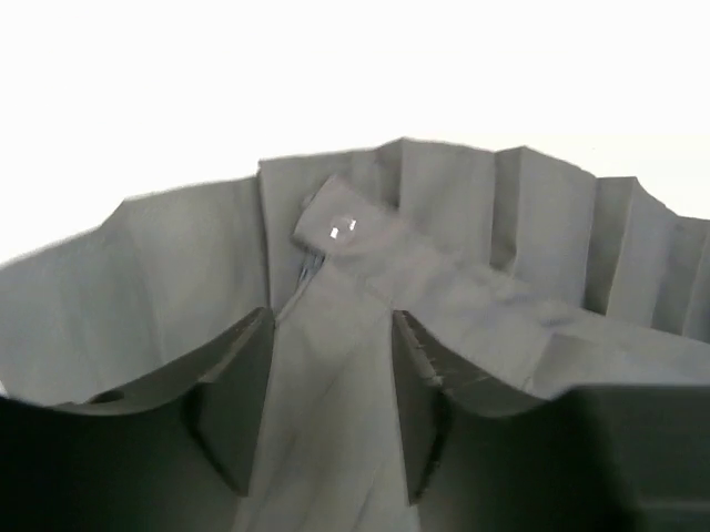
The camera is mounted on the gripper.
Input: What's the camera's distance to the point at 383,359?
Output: 222 millimeters
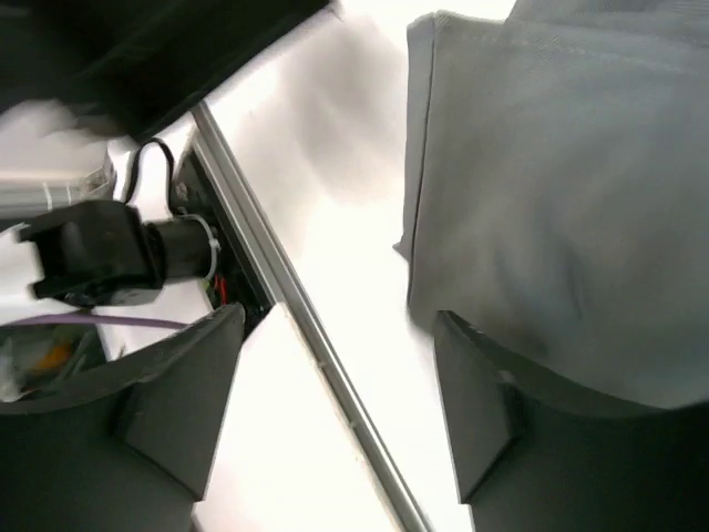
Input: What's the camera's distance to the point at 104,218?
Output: 343 millimeters
